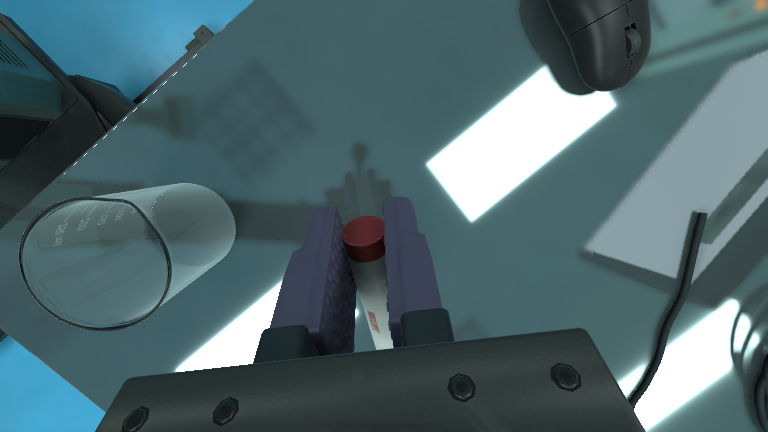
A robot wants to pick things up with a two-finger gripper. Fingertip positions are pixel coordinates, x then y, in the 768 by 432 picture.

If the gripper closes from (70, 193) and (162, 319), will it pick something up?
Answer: Yes

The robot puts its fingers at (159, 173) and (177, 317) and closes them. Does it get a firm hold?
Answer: Yes

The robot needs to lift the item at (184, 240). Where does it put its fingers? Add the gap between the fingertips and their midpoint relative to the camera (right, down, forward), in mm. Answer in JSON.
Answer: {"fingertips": [[94, 179], [175, 314]], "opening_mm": 90, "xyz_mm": [-146, 20, 192]}

